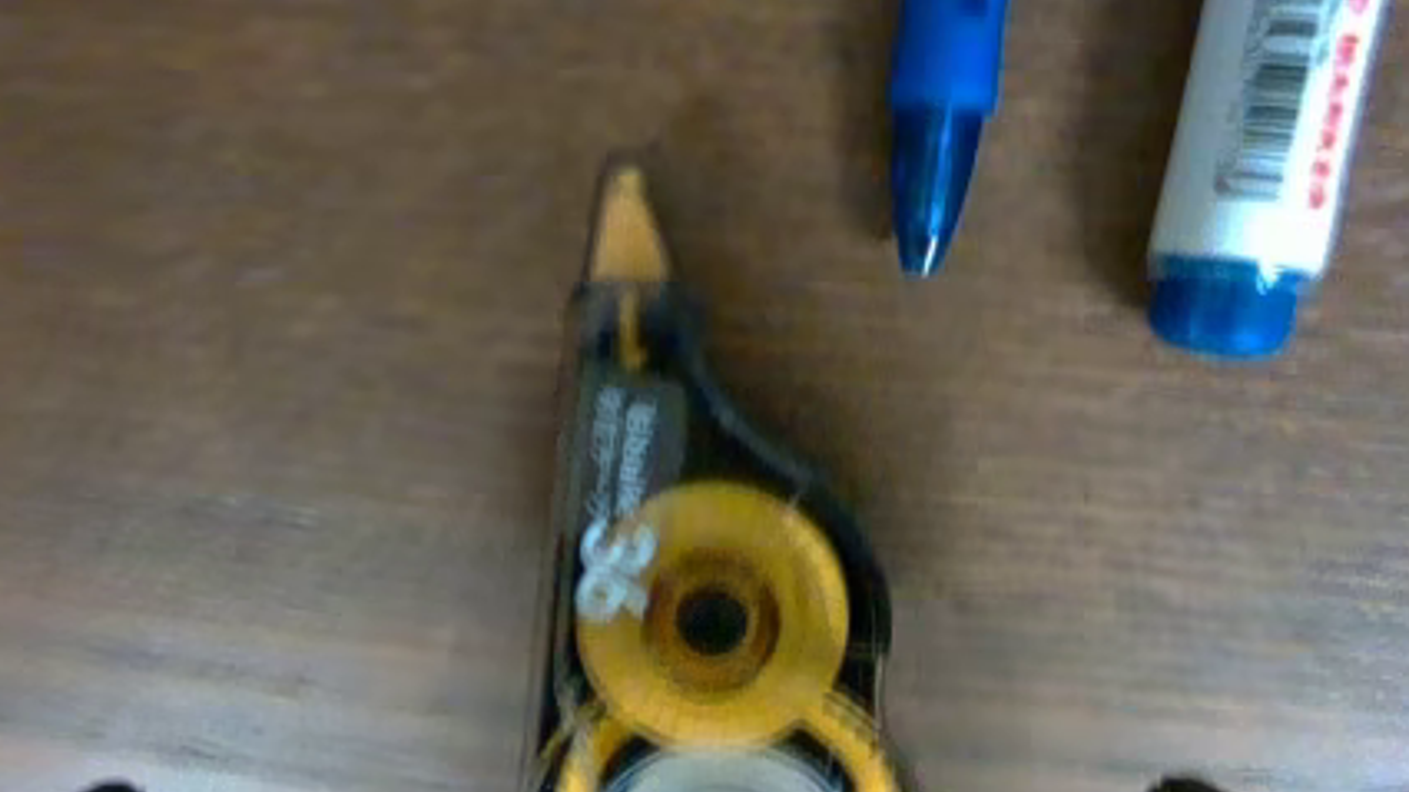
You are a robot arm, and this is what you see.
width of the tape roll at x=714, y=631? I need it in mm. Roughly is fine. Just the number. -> 29
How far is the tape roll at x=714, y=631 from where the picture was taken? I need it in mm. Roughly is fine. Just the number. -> 115
